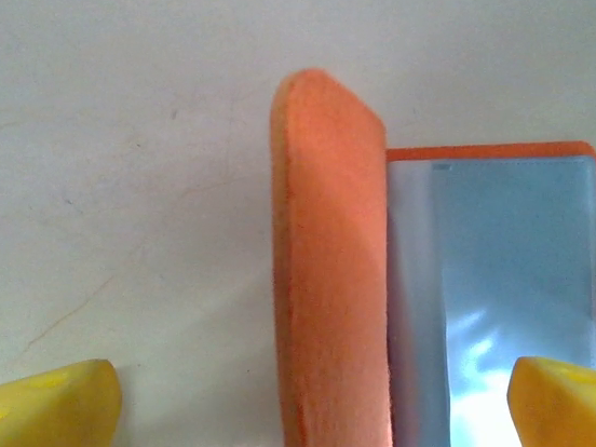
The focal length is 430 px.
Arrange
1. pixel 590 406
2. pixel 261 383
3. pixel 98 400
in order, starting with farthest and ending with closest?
pixel 261 383
pixel 98 400
pixel 590 406

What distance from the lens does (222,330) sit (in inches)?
4.20

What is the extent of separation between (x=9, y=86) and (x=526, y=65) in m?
0.135

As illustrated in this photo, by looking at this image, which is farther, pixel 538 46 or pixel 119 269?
pixel 538 46

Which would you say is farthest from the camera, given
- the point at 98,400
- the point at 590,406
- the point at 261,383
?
the point at 261,383

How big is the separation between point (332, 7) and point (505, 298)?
0.090m

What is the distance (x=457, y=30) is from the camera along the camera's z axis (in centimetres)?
11.7

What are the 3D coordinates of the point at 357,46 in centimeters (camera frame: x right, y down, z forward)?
(1.6, -4.7, 11.1)

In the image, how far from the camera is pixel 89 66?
99 mm

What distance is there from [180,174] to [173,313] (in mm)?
34

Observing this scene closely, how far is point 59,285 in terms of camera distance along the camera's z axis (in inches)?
3.91

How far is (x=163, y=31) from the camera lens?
10.2 centimetres

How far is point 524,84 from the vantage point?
12.1 centimetres

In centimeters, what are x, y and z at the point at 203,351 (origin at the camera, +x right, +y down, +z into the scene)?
(-2.3, 3.2, 10.6)

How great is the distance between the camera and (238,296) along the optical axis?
107 millimetres

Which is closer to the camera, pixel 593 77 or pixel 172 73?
pixel 172 73

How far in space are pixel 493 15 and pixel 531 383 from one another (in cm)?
9.8

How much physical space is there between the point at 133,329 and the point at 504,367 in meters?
0.097

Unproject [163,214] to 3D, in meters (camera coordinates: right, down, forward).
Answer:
(-0.032, -0.002, 0.103)

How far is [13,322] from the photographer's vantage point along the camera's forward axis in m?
0.098

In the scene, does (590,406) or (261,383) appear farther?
(261,383)

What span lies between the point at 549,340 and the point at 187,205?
0.345ft

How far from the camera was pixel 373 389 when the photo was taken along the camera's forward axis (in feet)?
0.294
